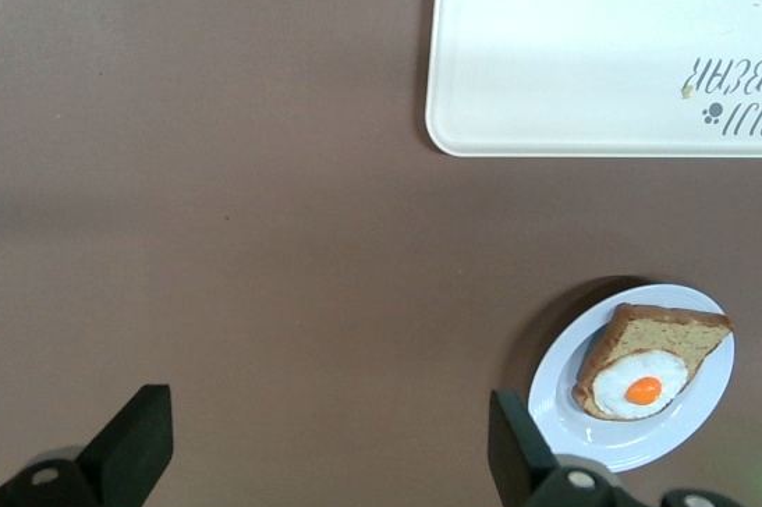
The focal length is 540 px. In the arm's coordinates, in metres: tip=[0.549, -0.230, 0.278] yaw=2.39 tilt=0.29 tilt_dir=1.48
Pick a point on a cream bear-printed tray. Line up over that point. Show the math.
Cream bear-printed tray: at (621, 14)
Going straight down, the gripper lands at: (288, 186)
Offset right in the image ≈ 0.272 m
Offset up in the image ≈ 0.127 m
Image right, in the arm's axes = (cos(yaw), sin(yaw)) = (cos(2.39), sin(2.39)) = (-0.731, 0.683)
Image up, in the arm's axes = (-sin(yaw), cos(yaw)) = (-0.683, -0.731)
Move = offset right × image right + offset up × image up = 0.272 × (-0.731, 0.683) + 0.127 × (-0.683, -0.731) = (-0.286, 0.093) m
Goal = tip + move = (0.549, -0.230) + (-0.286, 0.093) = (0.263, -0.137) m
Distance to move = √((-0.286)² + 0.093²) = 0.301 m
Lined up before moving (within 0.02 m)? 0.301 ≥ 0.02, so no
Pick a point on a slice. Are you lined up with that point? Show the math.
Slice: at (641, 328)
Going straight down, the gripper lands at: (288, 186)
Offset right in the image ≈ 0.304 m
Offset up in the image ≈ -0.140 m
Image right, in the arm's axes = (cos(yaw), sin(yaw)) = (cos(2.39), sin(2.39)) = (-0.731, 0.683)
Image up, in the arm's axes = (-sin(yaw), cos(yaw)) = (-0.683, -0.731)
Move = offset right × image right + offset up × image up = 0.304 × (-0.731, 0.683) + (-0.140) × (-0.683, -0.731) = (-0.127, 0.310) m
Goal = tip + move = (0.549, -0.230) + (-0.127, 0.310) = (0.422, 0.080) m
Distance to move = √((-0.127)² + 0.310²) = 0.335 m
Lined up (within 0.02 m)? 0.335 ≥ 0.02, so no
